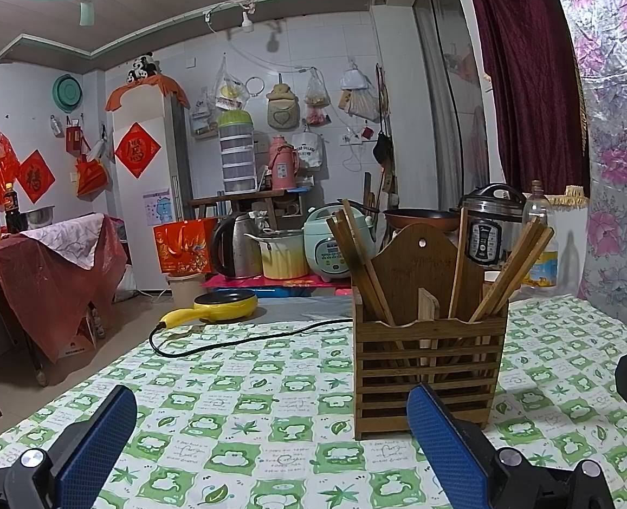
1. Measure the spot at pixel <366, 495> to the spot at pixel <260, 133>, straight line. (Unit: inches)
Roughly 98.9 inches.
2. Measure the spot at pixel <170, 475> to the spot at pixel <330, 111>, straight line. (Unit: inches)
Roughly 99.0 inches.
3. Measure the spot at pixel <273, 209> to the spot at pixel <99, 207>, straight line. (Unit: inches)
Roughly 67.1 inches.
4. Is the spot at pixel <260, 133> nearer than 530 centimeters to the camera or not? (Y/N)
Y.
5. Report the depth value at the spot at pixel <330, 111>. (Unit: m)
Roughly 2.370 meters.
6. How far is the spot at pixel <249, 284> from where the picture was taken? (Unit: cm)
Roughly 105.6 centimeters.
